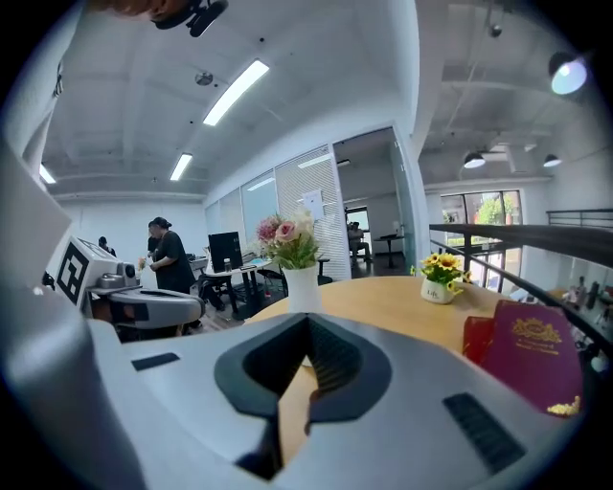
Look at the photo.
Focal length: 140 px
Find the distance between the point at (420, 164) and the camera. (Unit: m) Leave out the unit. Answer: 3.06
How far is the point at (368, 233) from me, looking through this camera, in m? Leave out the unit. Answer: 4.28
which is nearer, the point at (337, 211) or the point at (182, 301) Answer: point at (182, 301)
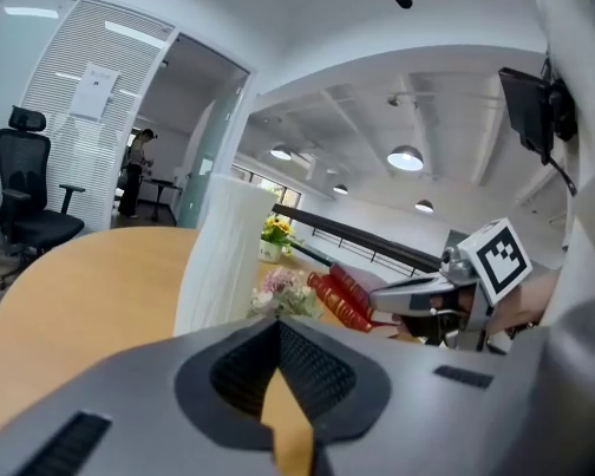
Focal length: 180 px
Find the distance between the point at (148, 339) and the camera. (Unit: m) Leave out the unit. Answer: 0.17
How far is the point at (131, 272) from me, looking through this camera, in m? Leave out the unit. Answer: 0.27
which is nearer, the point at (255, 217) or the point at (373, 138) Answer: point at (255, 217)
